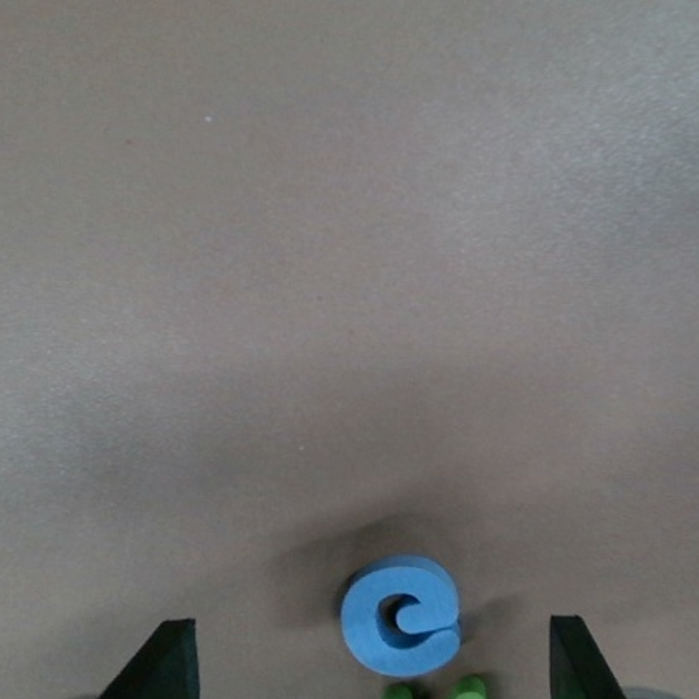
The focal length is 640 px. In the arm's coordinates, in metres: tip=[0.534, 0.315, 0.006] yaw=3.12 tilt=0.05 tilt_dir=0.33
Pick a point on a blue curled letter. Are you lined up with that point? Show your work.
Blue curled letter: at (420, 645)
Spot straight below the gripper: (375, 622)
Offset right in the picture ~ 0.011 m
Offset up in the picture ~ -0.006 m
Picture right, in the arm's axes = (cos(yaw), sin(yaw)) = (cos(3.12), sin(3.12)) = (-1.000, 0.022)
Picture up, in the arm's axes = (-sin(yaw), cos(yaw)) = (-0.022, -1.000)
Move = offset right * picture right + offset up * picture up = 0.011 * (-1.000, 0.022) + (-0.006) * (-0.022, -1.000) = (-0.011, 0.006) m
Goal = tip + move = (0.534, 0.315) + (-0.011, 0.006) = (0.523, 0.321) m
Length of the move = sqrt((-0.011)**2 + 0.006**2) = 0.013 m
Lined up (within 0.02 m)? 0.013 < 0.02, so yes
